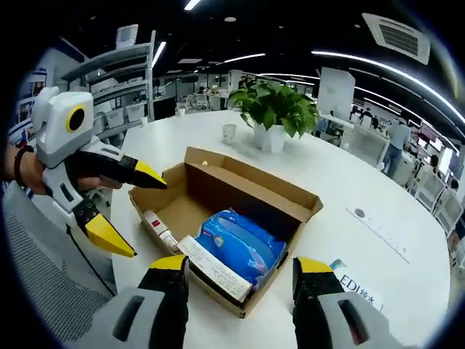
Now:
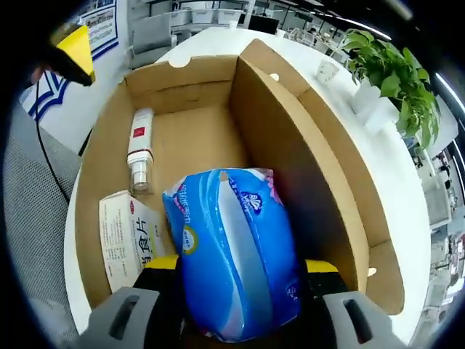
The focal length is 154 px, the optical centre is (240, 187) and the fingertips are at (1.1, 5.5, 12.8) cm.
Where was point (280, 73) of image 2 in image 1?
[206, 159]
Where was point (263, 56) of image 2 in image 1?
[195, 155]
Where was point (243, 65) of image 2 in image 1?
[188, 166]
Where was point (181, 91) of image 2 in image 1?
[163, 194]
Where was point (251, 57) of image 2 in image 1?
[190, 159]
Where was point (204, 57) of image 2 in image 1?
[168, 170]
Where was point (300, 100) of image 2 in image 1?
[224, 167]
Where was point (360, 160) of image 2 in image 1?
[271, 176]
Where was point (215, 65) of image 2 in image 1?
[175, 173]
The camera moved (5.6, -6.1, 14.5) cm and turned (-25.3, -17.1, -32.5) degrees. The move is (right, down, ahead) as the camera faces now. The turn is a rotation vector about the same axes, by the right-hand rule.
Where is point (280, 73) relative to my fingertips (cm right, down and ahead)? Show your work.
In image 1: (206, 159)
Lens distortion: too large to triangulate
Depth ≈ 18.9 cm
Right of the camera ≈ 6.3 cm
Down from the camera ≈ -18.0 cm
Offset = (right, down, depth) - fingertips = (6.3, -18.0, 18.9) - (1.1, 5.5, 12.8) = (5.2, -23.5, 6.1) cm
Would closing now pinch that exact spot? no
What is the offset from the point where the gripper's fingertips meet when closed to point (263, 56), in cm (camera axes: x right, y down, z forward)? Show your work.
In image 1: (195, 155)
Lens distortion: too large to triangulate
Depth ≈ 15.5 cm
Right of the camera ≈ 3.2 cm
Down from the camera ≈ -18.3 cm
Offset = (right, down, depth) - fingertips = (3.2, -18.3, 15.5) - (1.1, 5.5, 12.8) = (2.1, -23.8, 2.7) cm
Would closing now pinch that exact spot? no
